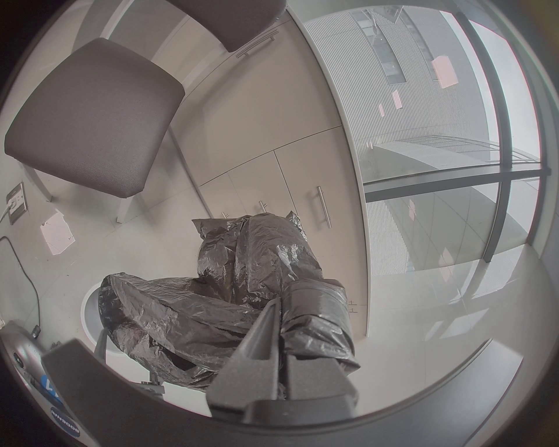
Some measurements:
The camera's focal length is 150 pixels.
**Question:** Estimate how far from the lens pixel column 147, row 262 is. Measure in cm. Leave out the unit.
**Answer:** 50.4

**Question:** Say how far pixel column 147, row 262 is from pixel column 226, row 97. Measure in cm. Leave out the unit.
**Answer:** 71.6

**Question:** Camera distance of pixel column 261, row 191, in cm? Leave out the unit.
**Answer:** 55.9

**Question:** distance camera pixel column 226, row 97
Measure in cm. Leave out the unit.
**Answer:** 40.2

